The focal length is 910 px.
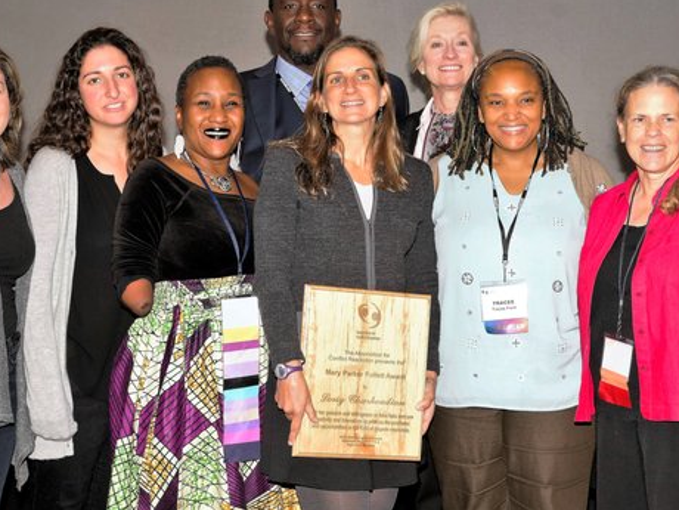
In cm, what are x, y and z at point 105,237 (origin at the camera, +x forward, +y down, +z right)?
(321, -6, -83)

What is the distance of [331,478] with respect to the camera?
9.26 feet

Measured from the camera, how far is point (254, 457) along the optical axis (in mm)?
3046

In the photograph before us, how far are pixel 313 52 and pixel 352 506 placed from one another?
2.19 metres

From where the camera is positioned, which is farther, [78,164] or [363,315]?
[78,164]

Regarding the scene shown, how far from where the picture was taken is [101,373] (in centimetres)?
323

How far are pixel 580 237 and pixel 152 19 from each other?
3575 mm

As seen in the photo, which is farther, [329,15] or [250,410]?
[329,15]

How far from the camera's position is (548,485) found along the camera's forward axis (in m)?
2.96

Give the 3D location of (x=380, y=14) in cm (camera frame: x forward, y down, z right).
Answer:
(582, -154, 26)

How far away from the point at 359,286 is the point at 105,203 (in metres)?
1.03

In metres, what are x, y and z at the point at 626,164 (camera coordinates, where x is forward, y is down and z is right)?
(5.92, -0.59, 1.87)

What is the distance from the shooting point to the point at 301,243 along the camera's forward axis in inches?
112

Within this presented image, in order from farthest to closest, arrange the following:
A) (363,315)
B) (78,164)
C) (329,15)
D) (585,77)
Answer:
1. (585,77)
2. (329,15)
3. (78,164)
4. (363,315)

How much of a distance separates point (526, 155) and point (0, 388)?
6.36 feet

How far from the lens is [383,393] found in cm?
282

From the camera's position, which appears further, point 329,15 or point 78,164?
point 329,15

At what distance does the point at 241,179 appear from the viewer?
3.29 metres

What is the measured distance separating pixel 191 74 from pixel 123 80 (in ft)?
1.02

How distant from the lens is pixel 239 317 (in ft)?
9.91

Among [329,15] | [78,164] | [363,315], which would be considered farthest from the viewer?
[329,15]

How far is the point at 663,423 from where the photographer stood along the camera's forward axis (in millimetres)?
2869

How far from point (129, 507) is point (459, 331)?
49.8 inches
